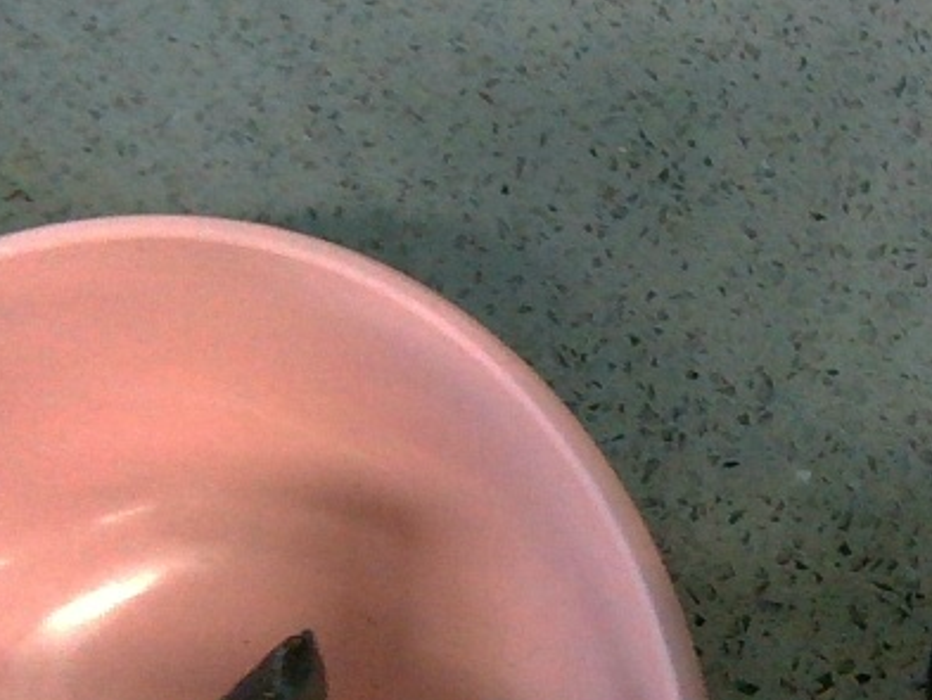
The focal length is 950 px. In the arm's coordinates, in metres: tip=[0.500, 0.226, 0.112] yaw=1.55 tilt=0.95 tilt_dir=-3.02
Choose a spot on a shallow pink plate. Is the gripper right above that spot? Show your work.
Shallow pink plate: pixel (77, 461)
Spot straight below the gripper: (593, 654)
Error right in the picture ≈ -0.077 m
Error up in the picture ≈ 0.032 m
Picture right, in the arm's axes = (cos(yaw), sin(yaw)) = (cos(1.55), sin(1.55)) = (0.021, 1.000)
Picture up, in the arm's axes = (-sin(yaw), cos(yaw)) = (-1.000, 0.021)
Move = error right × picture right + error up × picture up = -0.077 × (0.021, 1.000) + 0.032 × (-1.000, 0.021) = (-0.034, -0.076) m
Target = tip + move = (0.500, 0.226) + (-0.034, -0.076) = (0.466, 0.150) m
Distance to move = √((-0.034)² + (-0.076)²) = 0.083 m
Lined up (within 0.02 m)? 0.083 ≥ 0.02, so no
